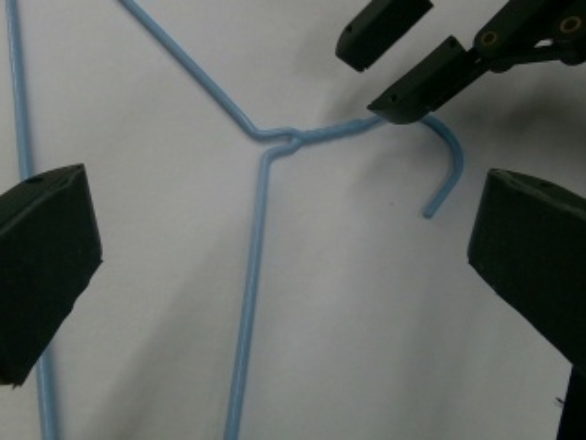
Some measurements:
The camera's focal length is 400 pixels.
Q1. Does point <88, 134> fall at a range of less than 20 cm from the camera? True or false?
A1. True.

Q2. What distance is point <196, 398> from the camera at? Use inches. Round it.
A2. 5 in.

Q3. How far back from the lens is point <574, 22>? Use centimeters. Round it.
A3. 13 cm.

